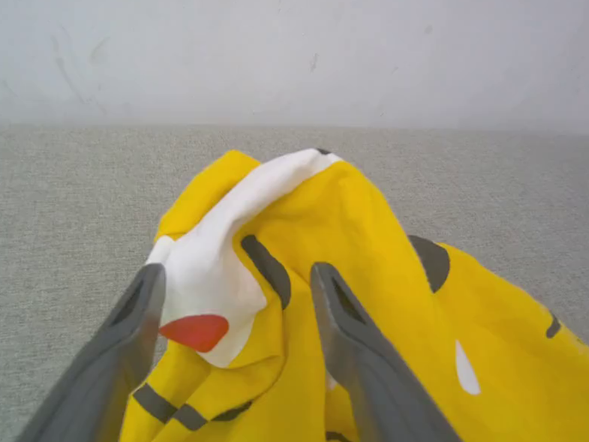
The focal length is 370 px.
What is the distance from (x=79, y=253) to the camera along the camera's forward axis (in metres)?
0.193

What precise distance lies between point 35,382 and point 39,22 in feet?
1.064

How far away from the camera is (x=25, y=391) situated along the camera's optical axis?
140 mm

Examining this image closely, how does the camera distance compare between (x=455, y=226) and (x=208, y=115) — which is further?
(x=208, y=115)

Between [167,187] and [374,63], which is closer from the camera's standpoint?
[167,187]

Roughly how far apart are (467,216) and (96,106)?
1.248 feet

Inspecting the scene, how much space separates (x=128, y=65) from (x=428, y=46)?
0.331 meters

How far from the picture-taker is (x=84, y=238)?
7.92 inches

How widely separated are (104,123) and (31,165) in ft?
0.595

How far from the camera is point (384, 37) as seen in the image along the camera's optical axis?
41.2cm

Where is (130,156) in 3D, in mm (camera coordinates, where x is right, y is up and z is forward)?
(-124, 48, 267)

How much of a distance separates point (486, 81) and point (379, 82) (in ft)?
0.490

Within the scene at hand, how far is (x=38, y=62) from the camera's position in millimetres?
333

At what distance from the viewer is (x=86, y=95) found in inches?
14.63

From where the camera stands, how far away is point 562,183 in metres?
0.393

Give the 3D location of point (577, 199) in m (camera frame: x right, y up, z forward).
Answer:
(0.268, 0.021, 0.376)

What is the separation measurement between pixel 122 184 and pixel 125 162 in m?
0.025

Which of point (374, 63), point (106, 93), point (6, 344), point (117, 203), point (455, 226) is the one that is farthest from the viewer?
point (374, 63)

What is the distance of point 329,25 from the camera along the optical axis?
386 mm

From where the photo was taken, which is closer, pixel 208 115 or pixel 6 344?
pixel 6 344

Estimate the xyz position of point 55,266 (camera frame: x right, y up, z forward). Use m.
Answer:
(-0.127, -0.024, 0.184)

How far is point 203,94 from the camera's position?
0.408 metres

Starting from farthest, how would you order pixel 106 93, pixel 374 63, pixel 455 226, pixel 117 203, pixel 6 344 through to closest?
pixel 374 63 > pixel 106 93 > pixel 455 226 > pixel 117 203 > pixel 6 344
